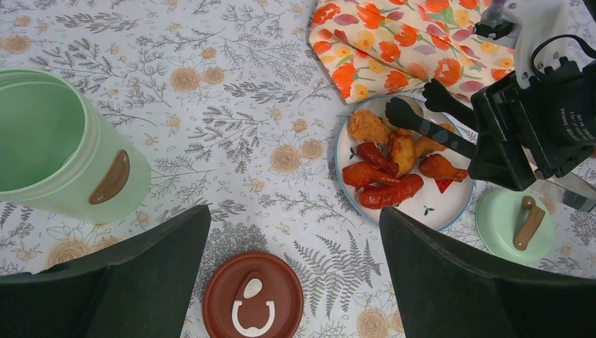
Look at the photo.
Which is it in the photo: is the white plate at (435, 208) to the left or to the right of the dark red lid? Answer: right
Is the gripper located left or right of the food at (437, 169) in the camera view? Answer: left
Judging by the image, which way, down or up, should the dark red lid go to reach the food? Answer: up
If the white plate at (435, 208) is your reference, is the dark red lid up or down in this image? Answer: down
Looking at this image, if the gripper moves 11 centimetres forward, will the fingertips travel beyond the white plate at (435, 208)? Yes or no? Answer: No.
